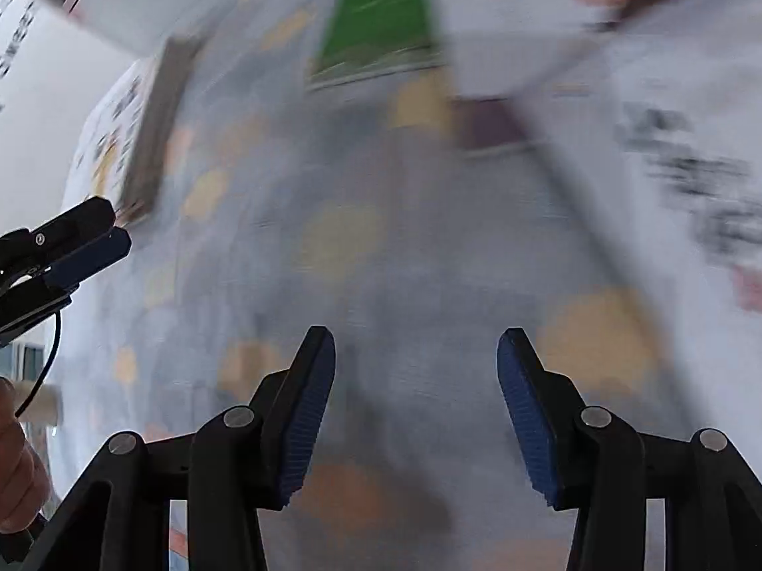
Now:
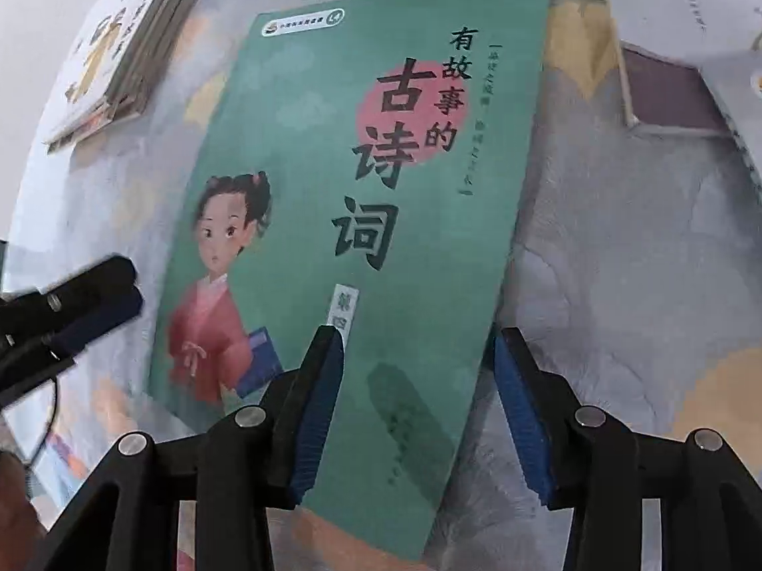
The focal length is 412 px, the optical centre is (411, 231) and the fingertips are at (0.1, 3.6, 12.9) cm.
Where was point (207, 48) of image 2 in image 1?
[192, 154]
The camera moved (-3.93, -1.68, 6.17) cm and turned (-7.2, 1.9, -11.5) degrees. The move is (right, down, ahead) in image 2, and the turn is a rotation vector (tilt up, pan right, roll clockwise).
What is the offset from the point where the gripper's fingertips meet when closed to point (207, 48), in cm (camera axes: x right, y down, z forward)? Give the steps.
Same point in image 1: (192, 154)
Lens distortion: too large to triangulate
Depth by eye ≈ 23.4 cm
Right of the camera ≈ -13.9 cm
Down from the camera ≈ -12.4 cm
From the fingertips = (right, down, depth) − fingertips = (-13.9, -12.4, 23.4) − (0.1, 3.6, 12.9) = (-14.0, -16.0, 10.5) cm
Between the fingers? no
